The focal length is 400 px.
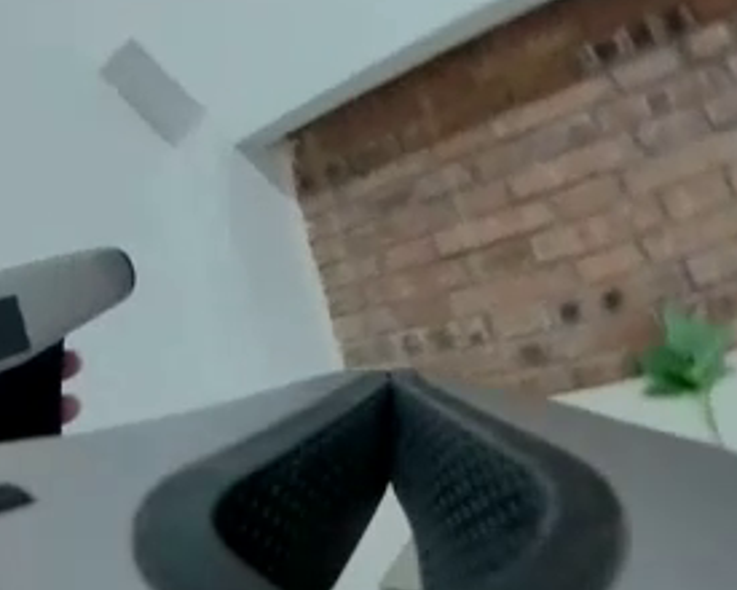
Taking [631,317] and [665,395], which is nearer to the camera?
[665,395]

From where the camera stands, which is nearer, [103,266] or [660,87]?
[103,266]

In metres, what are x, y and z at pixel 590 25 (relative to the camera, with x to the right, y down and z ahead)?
(0.405, -0.458, 0.549)

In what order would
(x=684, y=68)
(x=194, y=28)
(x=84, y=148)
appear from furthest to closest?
1. (x=194, y=28)
2. (x=84, y=148)
3. (x=684, y=68)

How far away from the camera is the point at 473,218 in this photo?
747 millimetres

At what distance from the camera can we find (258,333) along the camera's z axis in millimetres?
810

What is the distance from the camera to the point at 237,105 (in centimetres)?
79.1

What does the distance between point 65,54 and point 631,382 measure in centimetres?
128.4

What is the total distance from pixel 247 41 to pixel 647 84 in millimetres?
812

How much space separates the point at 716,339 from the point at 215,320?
90.3cm

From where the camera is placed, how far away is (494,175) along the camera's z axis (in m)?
0.709

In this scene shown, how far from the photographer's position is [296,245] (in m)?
0.933

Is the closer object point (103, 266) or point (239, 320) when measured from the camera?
point (103, 266)

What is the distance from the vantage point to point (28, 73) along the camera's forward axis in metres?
0.586

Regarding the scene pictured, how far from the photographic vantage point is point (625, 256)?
0.627 m

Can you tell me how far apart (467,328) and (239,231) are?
19.52 inches

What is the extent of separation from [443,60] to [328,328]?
64.6 cm

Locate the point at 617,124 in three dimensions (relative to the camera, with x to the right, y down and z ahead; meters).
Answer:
(0.434, -0.270, 0.579)

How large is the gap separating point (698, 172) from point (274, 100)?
804mm

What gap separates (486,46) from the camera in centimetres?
65.1

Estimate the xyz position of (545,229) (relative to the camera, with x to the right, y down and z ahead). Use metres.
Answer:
(0.318, -0.107, 0.685)

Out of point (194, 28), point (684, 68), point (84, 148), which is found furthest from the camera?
point (194, 28)

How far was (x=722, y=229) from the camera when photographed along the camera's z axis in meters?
0.536
